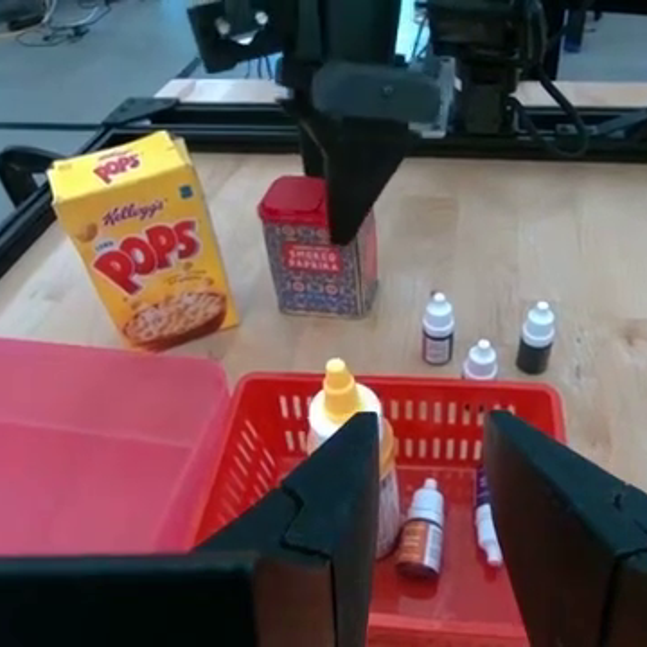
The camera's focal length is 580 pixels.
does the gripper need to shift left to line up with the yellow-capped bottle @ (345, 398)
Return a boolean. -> true
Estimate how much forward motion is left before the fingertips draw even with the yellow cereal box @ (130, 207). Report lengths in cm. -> 21.4 centimetres
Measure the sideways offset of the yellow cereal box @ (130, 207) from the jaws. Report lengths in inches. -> left 5.5 inches
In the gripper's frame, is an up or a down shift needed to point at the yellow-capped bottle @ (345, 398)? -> down
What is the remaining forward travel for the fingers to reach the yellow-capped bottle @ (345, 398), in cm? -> 9.2 centimetres
